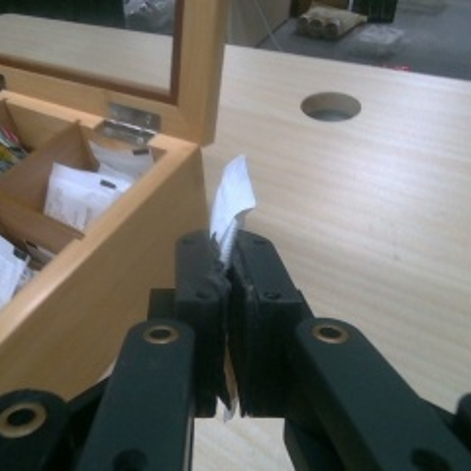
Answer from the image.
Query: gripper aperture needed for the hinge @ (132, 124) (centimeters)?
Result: 1.9 cm.
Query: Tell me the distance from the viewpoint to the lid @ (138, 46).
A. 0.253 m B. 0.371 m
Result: A.
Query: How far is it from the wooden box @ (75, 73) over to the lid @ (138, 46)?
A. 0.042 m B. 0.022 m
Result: A.
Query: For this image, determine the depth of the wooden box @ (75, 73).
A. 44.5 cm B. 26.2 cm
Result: B.
